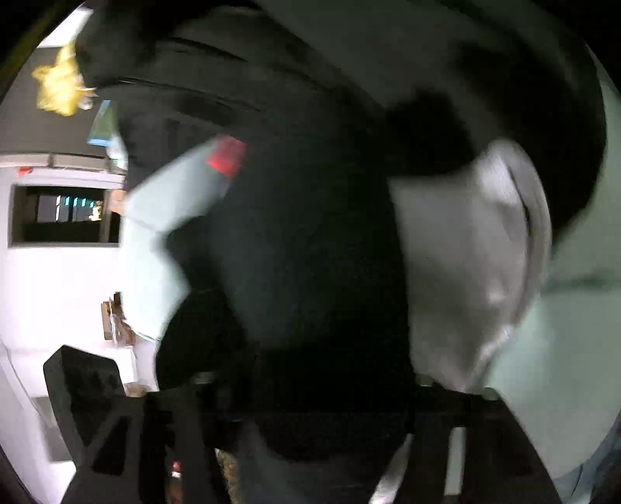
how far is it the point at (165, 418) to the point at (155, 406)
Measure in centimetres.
The distance is about 0.7 cm.
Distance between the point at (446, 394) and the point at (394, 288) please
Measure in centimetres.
That's roughly 4.8 cm.
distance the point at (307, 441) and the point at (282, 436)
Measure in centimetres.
Somewhere around 0.8 cm.
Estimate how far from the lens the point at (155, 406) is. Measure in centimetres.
Roughly 6.1 cm from the viewpoint.
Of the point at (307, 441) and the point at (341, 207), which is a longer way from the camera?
Looks like the point at (341, 207).
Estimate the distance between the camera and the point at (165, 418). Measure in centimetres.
It's about 5.9 cm away.
